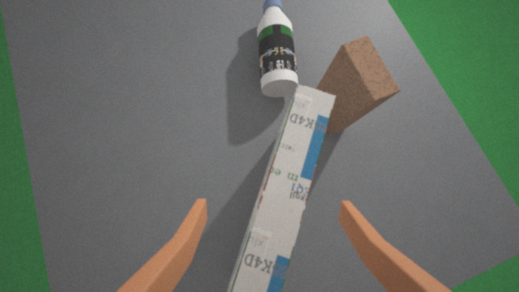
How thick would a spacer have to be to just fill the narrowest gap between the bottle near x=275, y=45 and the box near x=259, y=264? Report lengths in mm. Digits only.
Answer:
61
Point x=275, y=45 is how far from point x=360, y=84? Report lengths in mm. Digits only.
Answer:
136
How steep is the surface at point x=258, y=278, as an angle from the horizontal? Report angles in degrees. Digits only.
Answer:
0
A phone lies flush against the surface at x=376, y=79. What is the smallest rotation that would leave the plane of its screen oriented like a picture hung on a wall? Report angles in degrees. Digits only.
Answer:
90
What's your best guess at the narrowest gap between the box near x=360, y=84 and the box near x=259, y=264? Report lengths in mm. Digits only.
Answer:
47
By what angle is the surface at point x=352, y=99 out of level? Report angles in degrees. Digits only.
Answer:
90
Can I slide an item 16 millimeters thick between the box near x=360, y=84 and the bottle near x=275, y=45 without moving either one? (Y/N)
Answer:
Y.
